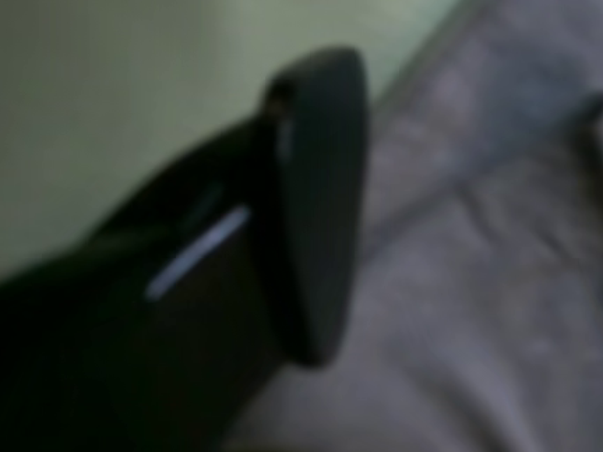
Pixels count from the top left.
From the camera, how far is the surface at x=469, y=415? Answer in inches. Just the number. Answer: 8.6
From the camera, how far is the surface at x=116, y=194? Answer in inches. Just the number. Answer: 8.1
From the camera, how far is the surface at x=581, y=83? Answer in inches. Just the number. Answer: 8.7
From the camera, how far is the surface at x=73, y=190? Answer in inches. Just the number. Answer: 8.1
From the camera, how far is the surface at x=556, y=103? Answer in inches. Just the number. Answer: 8.7
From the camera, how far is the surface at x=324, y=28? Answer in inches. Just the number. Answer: 8.3
